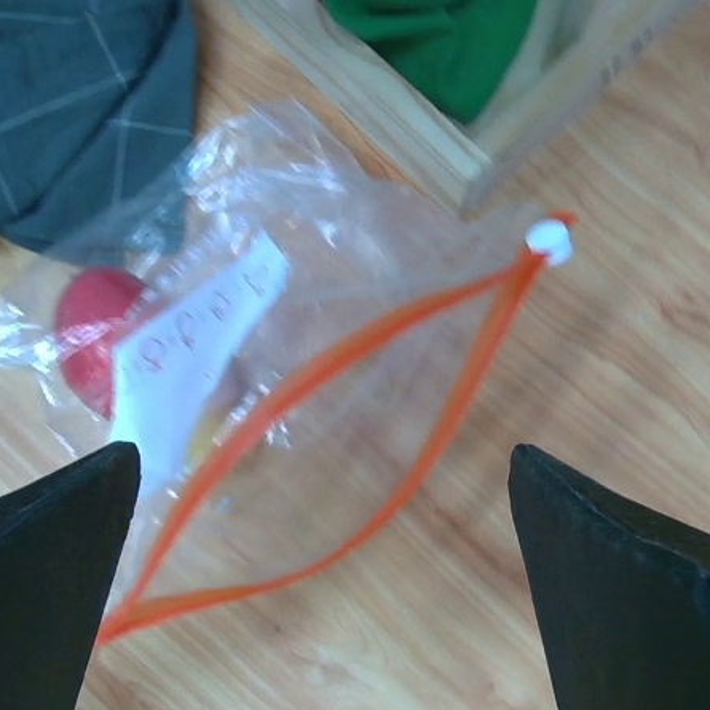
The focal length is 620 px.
What's the sideways correction so the jaws line up with the red fruit? Compared with the fingertips, the red fruit sits off to the side by 119 mm left.
How far ahead of the fingertips is the red fruit, measured along the gripper's pointing direction? Counting only the direction the gripper points, the red fruit is ahead of the jaw tips by 144 mm.
tool tip to the grey checked cloth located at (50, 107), distance please Straight-line range from the fingertips to the grey checked cloth: 320 mm.
